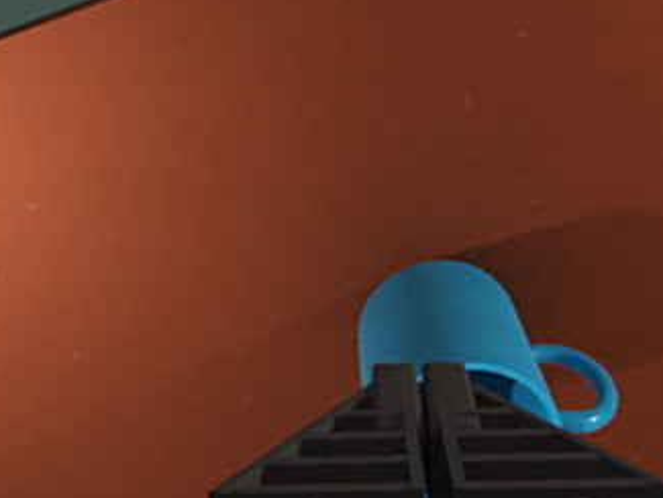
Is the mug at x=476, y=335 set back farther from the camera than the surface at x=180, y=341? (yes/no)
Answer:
No
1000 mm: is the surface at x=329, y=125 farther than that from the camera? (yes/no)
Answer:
No
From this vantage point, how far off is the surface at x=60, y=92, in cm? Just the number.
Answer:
48.2
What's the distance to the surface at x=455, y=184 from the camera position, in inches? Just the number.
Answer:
19.7
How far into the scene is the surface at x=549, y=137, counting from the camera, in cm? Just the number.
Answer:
49.1
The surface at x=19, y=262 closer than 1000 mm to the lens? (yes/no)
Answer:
Yes
